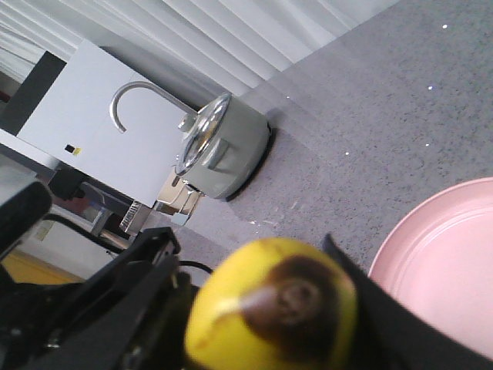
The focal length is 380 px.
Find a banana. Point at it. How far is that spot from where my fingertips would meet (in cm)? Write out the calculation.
Where the fingertips would meet: pixel (253, 280), depth ≈ 11.7 cm
Banana: pixel (276, 307), depth ≈ 7.0 cm
Forward = object depth − fingertip depth = 7.0 − 11.7 = -4.7 cm
Right of the fingertips ≈ 0.3 cm
Down from the fingertips ≈ -0.8 cm
Total distance = √(forward² + right² + down²) = √((-4.7)² + 0.3² + (-0.8)²) = 4.8 cm
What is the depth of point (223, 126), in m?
0.821
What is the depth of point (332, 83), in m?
0.779
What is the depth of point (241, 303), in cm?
7.2
